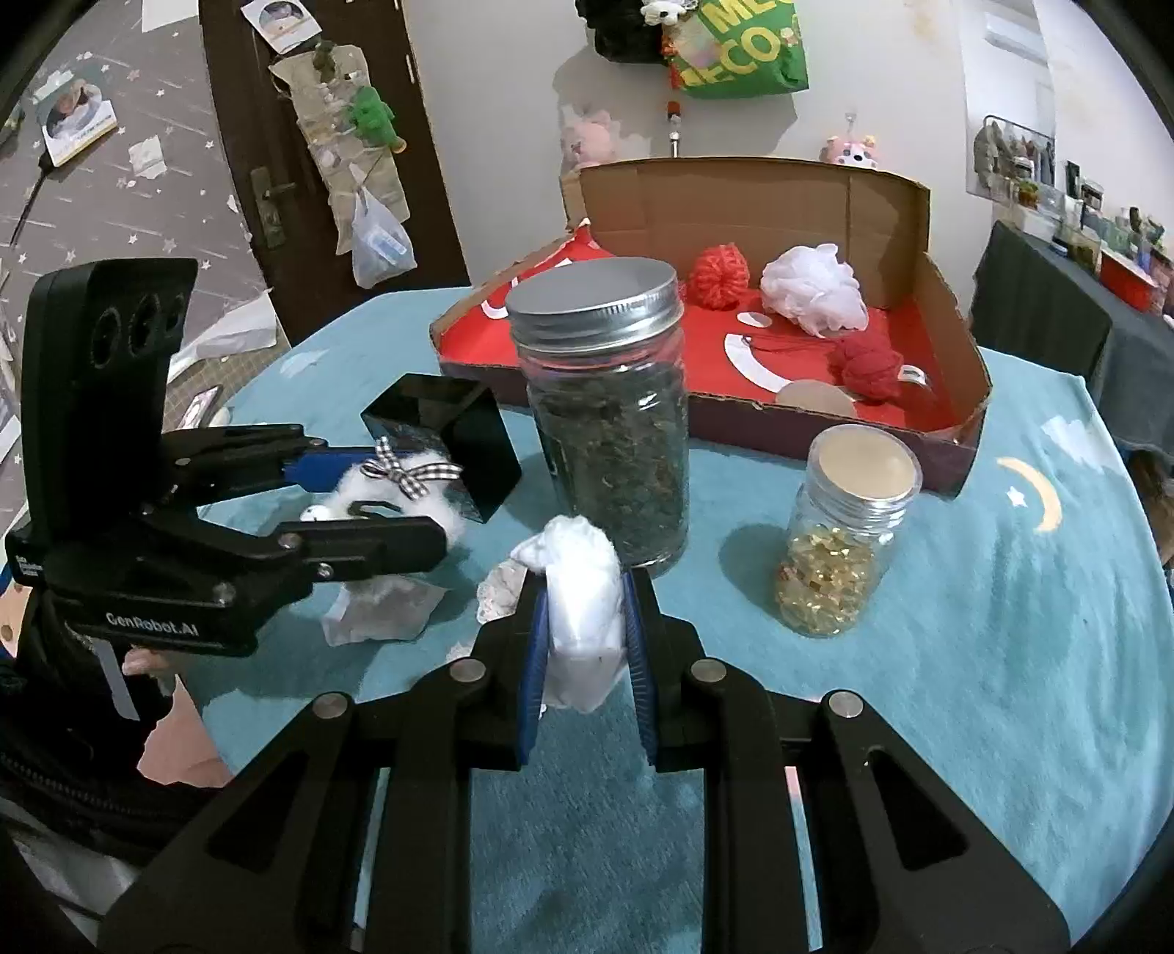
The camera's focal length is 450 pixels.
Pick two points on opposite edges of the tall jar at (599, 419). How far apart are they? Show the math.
True size ≈ 5.4 cm
Opposite edges: (536, 428), (689, 408)
Apparent size = √((689 - 536)² + (428 - 408)²) = 154 px
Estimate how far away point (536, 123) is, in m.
1.15
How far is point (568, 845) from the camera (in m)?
0.12
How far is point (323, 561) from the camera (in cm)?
11.0
